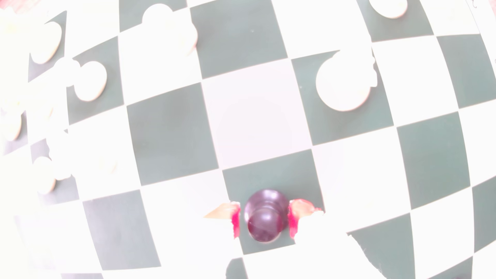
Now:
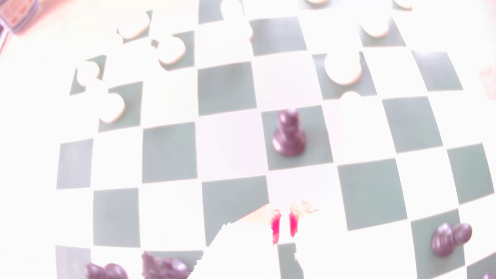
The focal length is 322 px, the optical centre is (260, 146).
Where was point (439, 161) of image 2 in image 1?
[461, 208]
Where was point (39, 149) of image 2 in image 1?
[3, 220]
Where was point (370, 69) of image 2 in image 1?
[384, 82]
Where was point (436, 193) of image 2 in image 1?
[450, 247]
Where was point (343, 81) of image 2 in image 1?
[344, 108]
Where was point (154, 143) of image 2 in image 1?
[107, 222]
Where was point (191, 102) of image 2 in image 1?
[133, 162]
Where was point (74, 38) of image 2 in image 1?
out of view
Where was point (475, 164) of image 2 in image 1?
out of view
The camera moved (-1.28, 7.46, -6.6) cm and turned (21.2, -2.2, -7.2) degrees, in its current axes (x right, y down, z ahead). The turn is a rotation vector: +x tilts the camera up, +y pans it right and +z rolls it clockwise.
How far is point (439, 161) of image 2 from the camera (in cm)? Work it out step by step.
Same point in image 1: (461, 208)
Lens distortion: too large to triangulate
Estimated depth ≈ 16.3 cm
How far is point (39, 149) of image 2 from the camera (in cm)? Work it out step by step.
Same point in image 1: (3, 220)
Lens distortion: too large to triangulate
Estimated depth ≈ 18.7 cm
